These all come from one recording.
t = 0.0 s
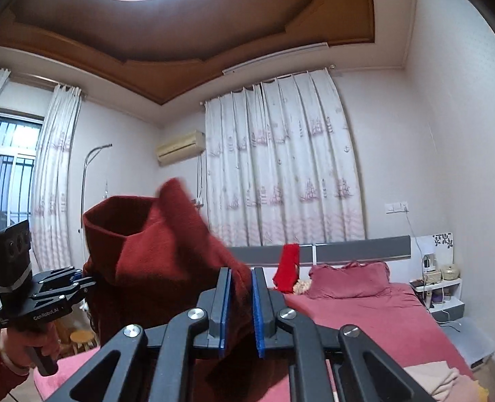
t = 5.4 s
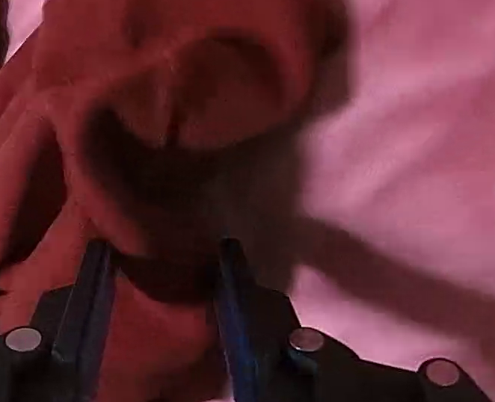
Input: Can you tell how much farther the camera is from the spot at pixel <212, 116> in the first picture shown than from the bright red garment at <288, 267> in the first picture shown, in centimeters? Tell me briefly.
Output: 59 cm.
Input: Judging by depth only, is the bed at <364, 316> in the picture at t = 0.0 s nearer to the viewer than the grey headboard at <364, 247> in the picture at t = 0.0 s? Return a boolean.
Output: True
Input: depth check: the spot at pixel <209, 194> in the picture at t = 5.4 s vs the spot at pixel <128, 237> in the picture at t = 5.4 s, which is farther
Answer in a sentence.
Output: That's the spot at pixel <209, 194> in the picture at t = 5.4 s.
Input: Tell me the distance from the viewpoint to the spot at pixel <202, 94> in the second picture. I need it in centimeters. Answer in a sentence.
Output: It's about 11 cm away.
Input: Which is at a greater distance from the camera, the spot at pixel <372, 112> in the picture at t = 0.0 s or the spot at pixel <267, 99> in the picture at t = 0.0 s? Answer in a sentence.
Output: The spot at pixel <267, 99> in the picture at t = 0.0 s is more distant.
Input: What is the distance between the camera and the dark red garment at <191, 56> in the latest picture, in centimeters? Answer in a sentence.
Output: The depth is 11 cm.
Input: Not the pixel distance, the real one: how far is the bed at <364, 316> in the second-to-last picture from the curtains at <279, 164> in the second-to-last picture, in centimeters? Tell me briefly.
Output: roughly 145 cm
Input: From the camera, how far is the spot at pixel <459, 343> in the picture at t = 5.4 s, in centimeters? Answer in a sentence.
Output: The spot at pixel <459, 343> in the picture at t = 5.4 s sits about 11 cm away.
